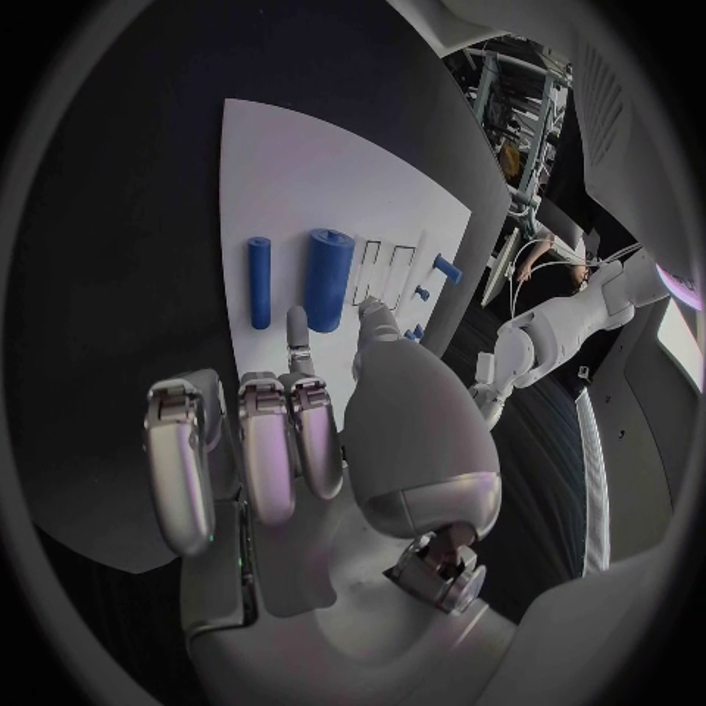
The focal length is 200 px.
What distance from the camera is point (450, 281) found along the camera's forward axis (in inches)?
16.07

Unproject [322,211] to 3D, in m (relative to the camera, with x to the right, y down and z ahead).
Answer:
(-0.019, -0.085, 0.133)

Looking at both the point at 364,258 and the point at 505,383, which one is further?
the point at 505,383

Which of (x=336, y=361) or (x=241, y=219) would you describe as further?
(x=336, y=361)

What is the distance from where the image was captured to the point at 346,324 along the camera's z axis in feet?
0.724

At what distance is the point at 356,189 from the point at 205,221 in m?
0.114

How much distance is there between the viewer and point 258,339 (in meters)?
0.154

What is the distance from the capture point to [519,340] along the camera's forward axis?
0.903 ft

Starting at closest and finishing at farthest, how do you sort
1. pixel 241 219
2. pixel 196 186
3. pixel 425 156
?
pixel 196 186 → pixel 241 219 → pixel 425 156

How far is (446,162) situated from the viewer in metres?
0.189

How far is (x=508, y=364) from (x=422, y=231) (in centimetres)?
25.3

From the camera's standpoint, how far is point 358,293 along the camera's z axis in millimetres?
198

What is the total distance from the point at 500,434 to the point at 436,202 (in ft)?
4.472

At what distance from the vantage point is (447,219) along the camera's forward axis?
25.3 centimetres

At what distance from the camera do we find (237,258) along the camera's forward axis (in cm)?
10.9

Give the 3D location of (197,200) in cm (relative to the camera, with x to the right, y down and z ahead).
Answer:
(-8.2, -6.7, 7.8)

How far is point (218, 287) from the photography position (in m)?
0.113

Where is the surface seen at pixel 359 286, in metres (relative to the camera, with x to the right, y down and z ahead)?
(0.012, -0.054, 0.196)

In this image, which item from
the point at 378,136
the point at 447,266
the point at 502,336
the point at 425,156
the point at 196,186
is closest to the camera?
the point at 196,186

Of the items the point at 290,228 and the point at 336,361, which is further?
the point at 336,361

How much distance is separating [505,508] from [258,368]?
1249mm

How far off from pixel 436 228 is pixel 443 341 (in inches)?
20.23

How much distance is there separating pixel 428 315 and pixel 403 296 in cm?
15.8
